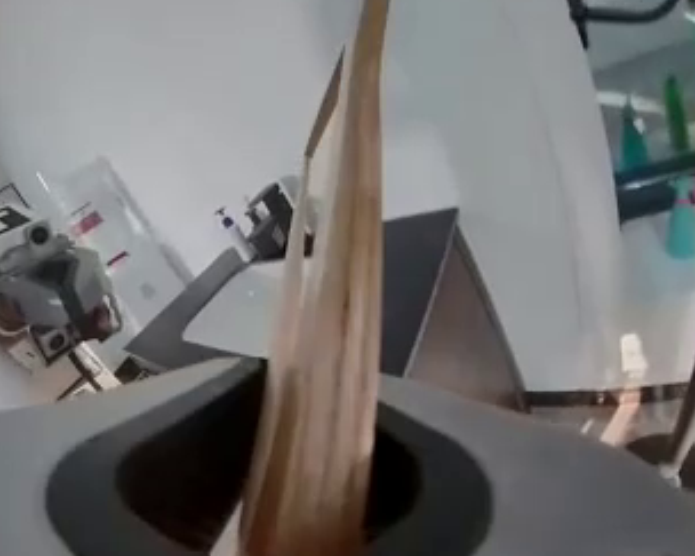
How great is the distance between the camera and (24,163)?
5.908 ft

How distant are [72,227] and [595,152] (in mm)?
1671

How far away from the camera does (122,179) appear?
4.006ft

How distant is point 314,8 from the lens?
19.94 inches

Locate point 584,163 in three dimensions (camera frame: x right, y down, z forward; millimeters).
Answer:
(421, -174, 543)

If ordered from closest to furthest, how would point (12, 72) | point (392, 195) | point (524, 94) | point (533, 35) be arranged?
point (533, 35), point (524, 94), point (392, 195), point (12, 72)

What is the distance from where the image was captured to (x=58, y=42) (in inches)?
32.27

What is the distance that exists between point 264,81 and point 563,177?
0.64 metres

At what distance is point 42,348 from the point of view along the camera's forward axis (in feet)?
0.88

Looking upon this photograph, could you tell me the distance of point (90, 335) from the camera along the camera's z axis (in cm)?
28.4

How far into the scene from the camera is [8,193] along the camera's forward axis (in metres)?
2.31

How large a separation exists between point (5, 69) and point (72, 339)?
2.21 meters

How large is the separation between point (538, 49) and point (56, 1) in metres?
1.49

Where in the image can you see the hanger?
(328, 335)

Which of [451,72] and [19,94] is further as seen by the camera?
[19,94]

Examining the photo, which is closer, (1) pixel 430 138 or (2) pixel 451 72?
(2) pixel 451 72

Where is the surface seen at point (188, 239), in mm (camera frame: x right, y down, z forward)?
(-623, -135, 1267)

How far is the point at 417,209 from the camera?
747 millimetres
